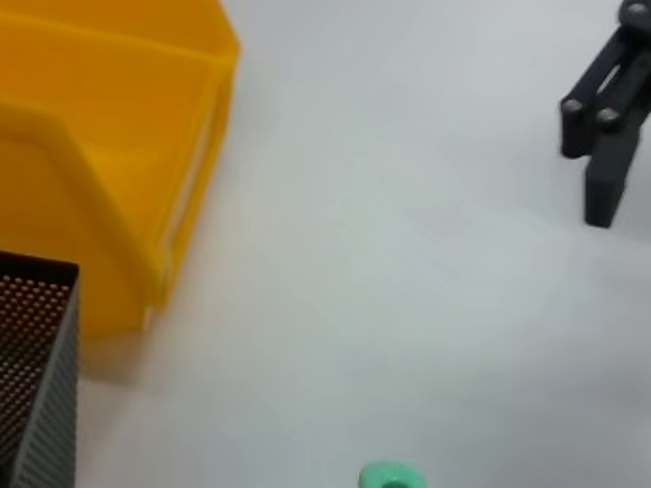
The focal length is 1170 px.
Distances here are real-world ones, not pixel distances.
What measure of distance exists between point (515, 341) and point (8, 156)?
21.3 cm

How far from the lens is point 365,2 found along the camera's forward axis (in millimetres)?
622

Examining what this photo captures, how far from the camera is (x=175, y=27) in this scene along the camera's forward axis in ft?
1.52

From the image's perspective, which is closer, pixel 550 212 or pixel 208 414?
pixel 208 414

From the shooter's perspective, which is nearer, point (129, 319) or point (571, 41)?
point (129, 319)

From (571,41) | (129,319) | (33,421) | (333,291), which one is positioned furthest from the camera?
(571,41)

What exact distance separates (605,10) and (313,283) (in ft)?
0.89

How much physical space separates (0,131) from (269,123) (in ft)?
0.69

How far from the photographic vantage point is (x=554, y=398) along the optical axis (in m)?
0.44

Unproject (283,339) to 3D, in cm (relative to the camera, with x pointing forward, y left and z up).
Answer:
(44.4, 1.6, -3.6)

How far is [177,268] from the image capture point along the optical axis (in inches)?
16.59

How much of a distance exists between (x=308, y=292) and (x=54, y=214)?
0.13 meters

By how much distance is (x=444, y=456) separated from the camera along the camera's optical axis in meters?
0.42

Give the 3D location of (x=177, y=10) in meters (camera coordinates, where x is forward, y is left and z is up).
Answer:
(0.458, 0.058, 0.091)

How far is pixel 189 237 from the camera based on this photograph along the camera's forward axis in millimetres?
434

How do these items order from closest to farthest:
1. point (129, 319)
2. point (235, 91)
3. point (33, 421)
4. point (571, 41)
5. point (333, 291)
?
1. point (33, 421)
2. point (129, 319)
3. point (333, 291)
4. point (235, 91)
5. point (571, 41)

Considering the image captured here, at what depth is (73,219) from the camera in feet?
1.20

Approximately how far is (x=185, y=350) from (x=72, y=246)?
7.6 centimetres

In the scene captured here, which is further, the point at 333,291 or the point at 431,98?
the point at 431,98

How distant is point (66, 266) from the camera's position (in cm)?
30.3

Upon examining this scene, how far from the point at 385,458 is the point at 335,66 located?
0.23 meters

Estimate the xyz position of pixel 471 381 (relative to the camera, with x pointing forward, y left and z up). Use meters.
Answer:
(0.444, -0.054, -0.052)

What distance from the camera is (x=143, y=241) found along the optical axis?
1.219 feet
